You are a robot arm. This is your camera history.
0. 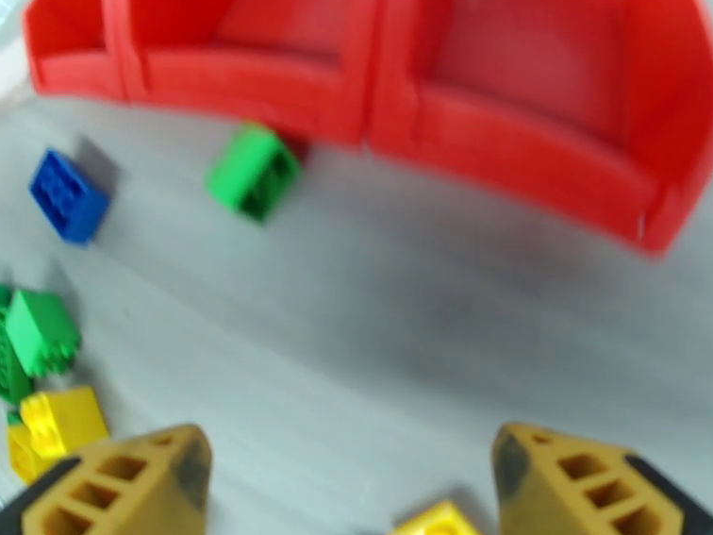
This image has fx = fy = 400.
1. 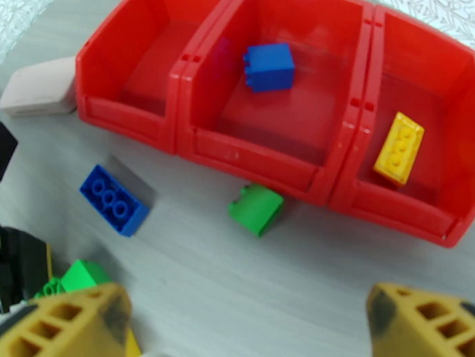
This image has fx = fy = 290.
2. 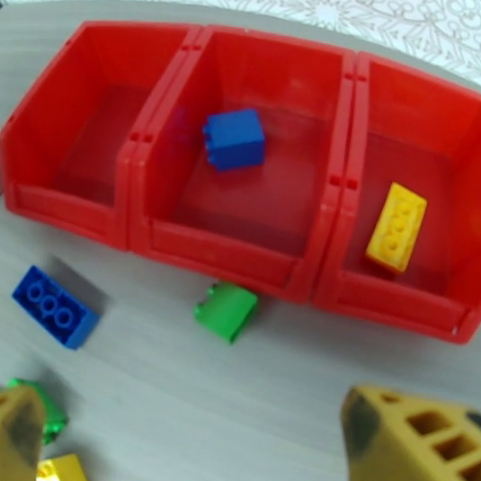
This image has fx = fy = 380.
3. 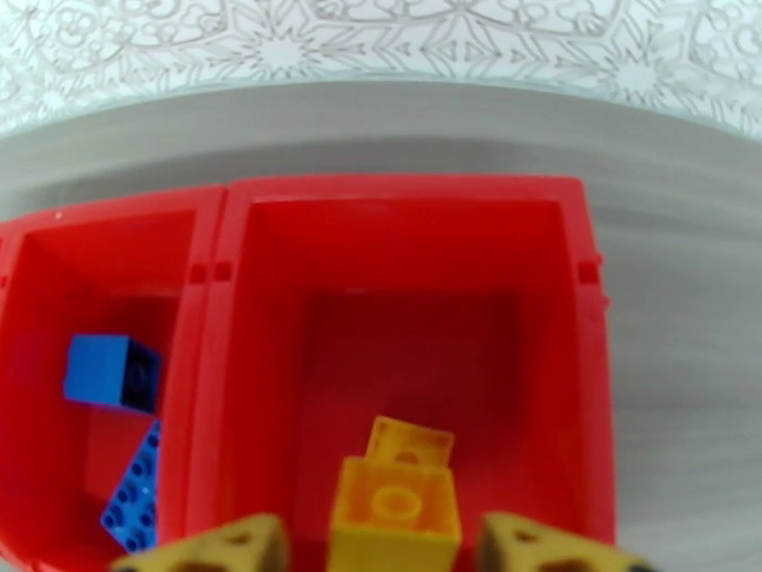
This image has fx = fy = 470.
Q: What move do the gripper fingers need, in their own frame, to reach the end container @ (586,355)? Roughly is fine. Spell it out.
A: Fifty-three millimetres right; eighteen millimetres up; forty-two millimetres forward
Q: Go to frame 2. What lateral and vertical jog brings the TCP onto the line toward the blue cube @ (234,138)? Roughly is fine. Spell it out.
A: Twenty-five millimetres right; seventeen millimetres up
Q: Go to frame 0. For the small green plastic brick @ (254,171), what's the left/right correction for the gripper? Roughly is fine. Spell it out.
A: Thirty-nine millimetres left
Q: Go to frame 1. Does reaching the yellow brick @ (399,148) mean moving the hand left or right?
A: Right
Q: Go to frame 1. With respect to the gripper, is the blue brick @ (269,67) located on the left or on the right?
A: Right
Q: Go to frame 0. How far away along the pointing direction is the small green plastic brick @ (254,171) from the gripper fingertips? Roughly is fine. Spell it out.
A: Seventy-nine millimetres
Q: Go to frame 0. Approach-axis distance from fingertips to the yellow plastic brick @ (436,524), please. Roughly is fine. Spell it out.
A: Six millimetres
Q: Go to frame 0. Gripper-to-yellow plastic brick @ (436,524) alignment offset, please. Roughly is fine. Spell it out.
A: Thirty millimetres right; seventy-one millimetres down
